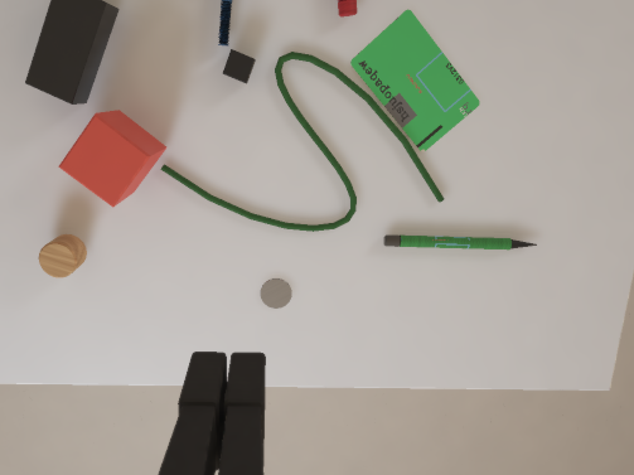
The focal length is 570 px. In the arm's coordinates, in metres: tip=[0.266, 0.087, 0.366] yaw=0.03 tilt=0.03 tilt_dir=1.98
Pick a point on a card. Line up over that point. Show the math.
Card: at (415, 81)
Going straight down, the gripper lands at: (261, 188)
Offset right in the image ≈ 0.109 m
Offset up in the image ≈ 0.080 m
Image right, in the arm's axes = (cos(yaw), sin(yaw)) = (cos(0.03), sin(0.03)) = (1.000, 0.030)
Image up, in the arm's axes = (-sin(yaw), cos(yaw)) = (-0.030, 1.000)
Move = offset right × image right + offset up × image up = 0.109 × (1.000, 0.030) + 0.080 × (-0.030, 1.000) = (0.107, 0.083) m
Goal = tip + move = (0.266, 0.087) + (0.107, 0.083) = (0.373, 0.170) m
Length of the move = √(0.107² + 0.083²) = 0.135 m
Already lined up (within 0.02 m)? 0.135 ≥ 0.02, so no
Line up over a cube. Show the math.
Cube: at (238, 66)
Going straight down, the gripper lands at: (261, 188)
Offset right in the image ≈ -0.016 m
Offset up in the image ≈ 0.087 m
Image right, in the arm's axes = (cos(yaw), sin(yaw)) = (cos(0.03), sin(0.03)) = (1.000, 0.030)
Image up, in the arm's axes = (-sin(yaw), cos(yaw)) = (-0.030, 1.000)
Move = offset right × image right + offset up × image up = -0.016 × (1.000, 0.030) + 0.087 × (-0.030, 1.000) = (-0.019, 0.087) m
Goal = tip + move = (0.266, 0.087) + (-0.019, 0.087) = (0.247, 0.174) m
Length of the move = √((-0.019)² + 0.087²) = 0.089 m
Already lined up (within 0.02 m)? 0.089 ≥ 0.02, so no
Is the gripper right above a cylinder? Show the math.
Cylinder: at (62, 256)
Going straight down, the gripper lands at: (261, 188)
Offset right in the image ≈ -0.146 m
Offset up in the image ≈ -0.049 m
Image right, in the arm's axes = (cos(yaw), sin(yaw)) = (cos(0.03), sin(0.03)) = (1.000, 0.030)
Image up, in the arm's axes = (-sin(yaw), cos(yaw)) = (-0.030, 1.000)
Move = offset right × image right + offset up × image up = -0.146 × (1.000, 0.030) + (-0.049) × (-0.030, 1.000) = (-0.145, -0.053) m
Goal = tip + move = (0.266, 0.087) + (-0.145, -0.053) = (0.121, 0.034) m
Length of the move = √((-0.145)² + (-0.053)²) = 0.154 m
Lined up (within 0.02 m)? 0.154 ≥ 0.02, so no
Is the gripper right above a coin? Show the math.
Coin: at (276, 292)
Going straight down, the gripper lands at: (261, 188)
Offset right in the image ≈ 0.013 m
Offset up in the image ≈ -0.083 m
Image right, in the arm's axes = (cos(yaw), sin(yaw)) = (cos(0.03), sin(0.03)) = (1.000, 0.030)
Image up, in the arm's axes = (-sin(yaw), cos(yaw)) = (-0.030, 1.000)
Move = offset right × image right + offset up × image up = 0.013 × (1.000, 0.030) + (-0.083) × (-0.030, 1.000) = (0.015, -0.083) m
Goal = tip + move = (0.266, 0.087) + (0.015, -0.083) = (0.281, 0.004) m
Length of the move = √(0.015² + (-0.083)²) = 0.084 m
Lined up (within 0.02 m)? 0.084 ≥ 0.02, so no
